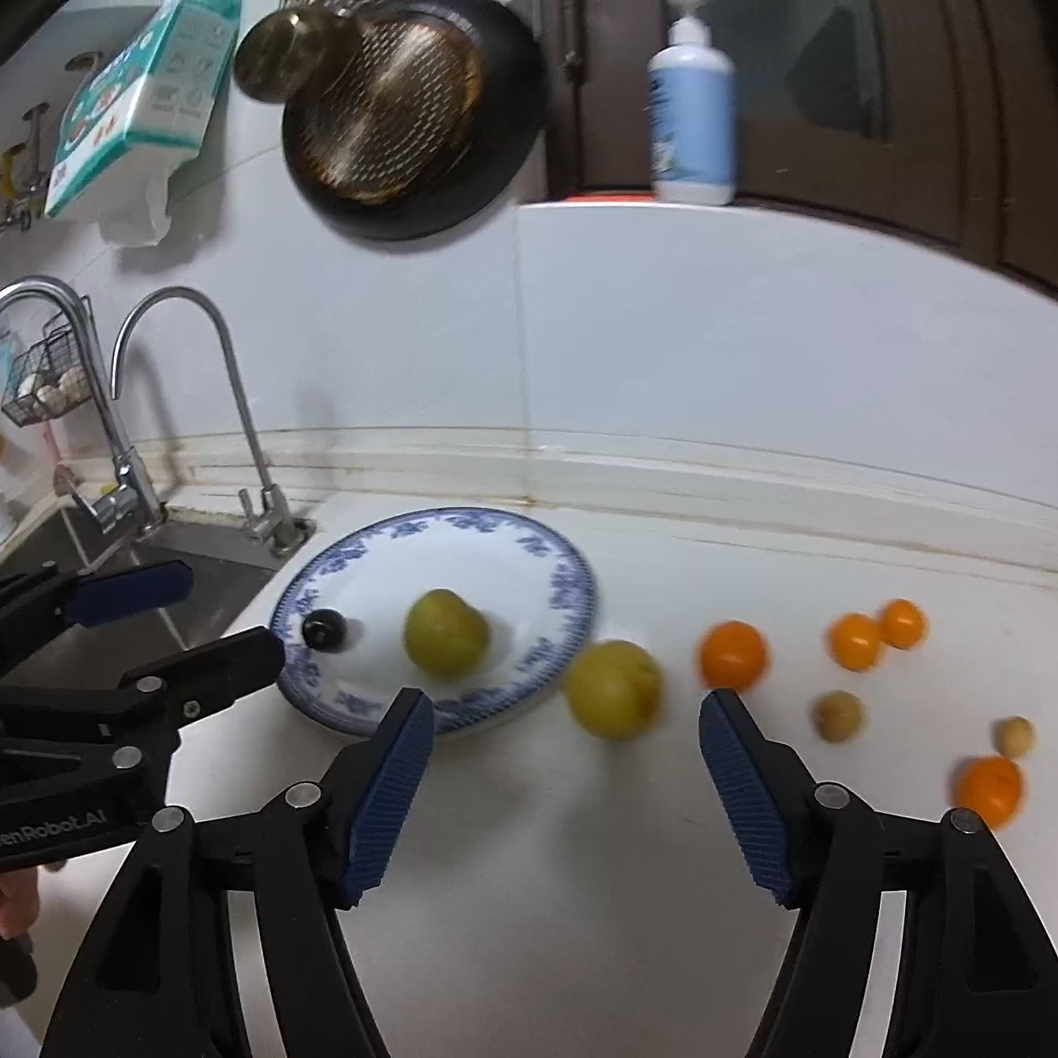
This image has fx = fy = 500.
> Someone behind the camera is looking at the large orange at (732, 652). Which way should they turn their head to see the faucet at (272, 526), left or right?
left
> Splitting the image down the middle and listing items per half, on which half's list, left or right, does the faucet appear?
left
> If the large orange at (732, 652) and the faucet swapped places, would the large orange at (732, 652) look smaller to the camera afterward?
yes
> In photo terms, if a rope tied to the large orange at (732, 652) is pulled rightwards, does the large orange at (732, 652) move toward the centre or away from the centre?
away from the centre
